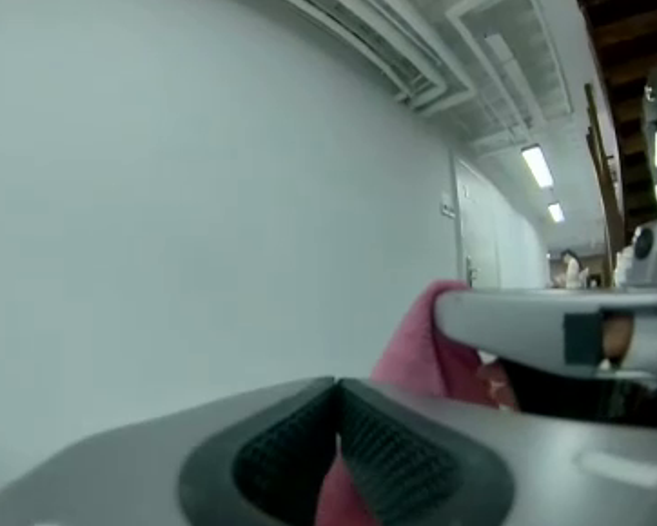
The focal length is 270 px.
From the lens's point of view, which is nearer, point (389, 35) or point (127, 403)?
point (127, 403)

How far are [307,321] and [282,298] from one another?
165 mm

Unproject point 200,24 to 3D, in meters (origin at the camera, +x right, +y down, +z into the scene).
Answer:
(-0.583, -1.060, 0.906)

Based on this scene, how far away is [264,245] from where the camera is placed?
1076mm

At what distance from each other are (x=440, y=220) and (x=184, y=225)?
1825 mm

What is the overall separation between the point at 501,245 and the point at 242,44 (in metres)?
3.423

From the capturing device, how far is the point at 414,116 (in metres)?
1.972

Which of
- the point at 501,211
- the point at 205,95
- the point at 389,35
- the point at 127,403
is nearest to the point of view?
the point at 127,403

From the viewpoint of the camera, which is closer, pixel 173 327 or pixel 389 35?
pixel 173 327

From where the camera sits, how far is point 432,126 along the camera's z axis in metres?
2.163

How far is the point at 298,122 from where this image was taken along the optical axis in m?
1.230

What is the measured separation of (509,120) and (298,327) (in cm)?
267.2

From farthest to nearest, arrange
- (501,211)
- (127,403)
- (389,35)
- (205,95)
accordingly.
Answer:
(501,211), (389,35), (205,95), (127,403)

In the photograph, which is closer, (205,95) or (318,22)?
(205,95)

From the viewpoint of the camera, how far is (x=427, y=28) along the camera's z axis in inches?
47.30

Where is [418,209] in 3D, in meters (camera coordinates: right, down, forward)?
(0.637, -0.375, 1.855)

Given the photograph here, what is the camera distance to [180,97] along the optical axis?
34.33 inches

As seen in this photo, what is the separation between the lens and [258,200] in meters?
1.074

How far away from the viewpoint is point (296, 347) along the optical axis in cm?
113.5

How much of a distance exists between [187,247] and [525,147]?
326.2 cm

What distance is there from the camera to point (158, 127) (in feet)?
2.706

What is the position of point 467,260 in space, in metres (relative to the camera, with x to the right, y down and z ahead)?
(1.258, -0.013, 2.327)

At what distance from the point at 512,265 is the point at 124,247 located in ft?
13.505
